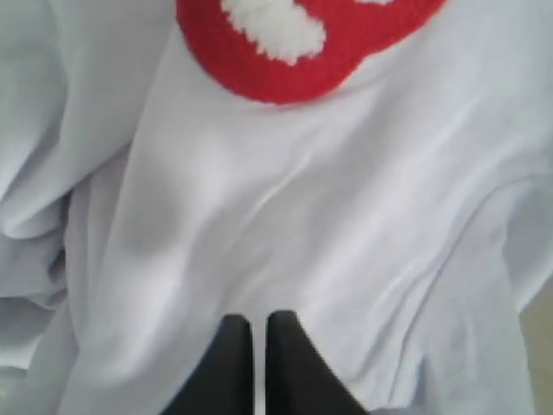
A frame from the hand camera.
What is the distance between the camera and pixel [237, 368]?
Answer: 0.092 m.
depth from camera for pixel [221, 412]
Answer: 0.080 m.
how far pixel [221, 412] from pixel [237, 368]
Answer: 0.012 m.
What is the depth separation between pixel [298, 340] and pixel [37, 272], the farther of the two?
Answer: 0.112 m.
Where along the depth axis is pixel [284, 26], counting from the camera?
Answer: 0.130 m.
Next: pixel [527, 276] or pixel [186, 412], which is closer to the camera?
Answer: Pixel [186, 412].
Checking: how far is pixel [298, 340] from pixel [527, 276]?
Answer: 0.105 m.
